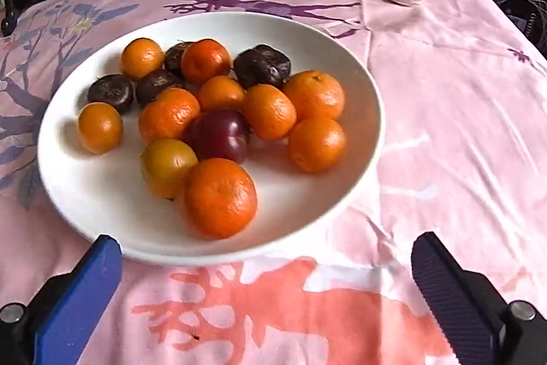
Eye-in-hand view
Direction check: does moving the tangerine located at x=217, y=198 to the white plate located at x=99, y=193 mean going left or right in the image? left
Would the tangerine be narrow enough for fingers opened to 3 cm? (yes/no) no
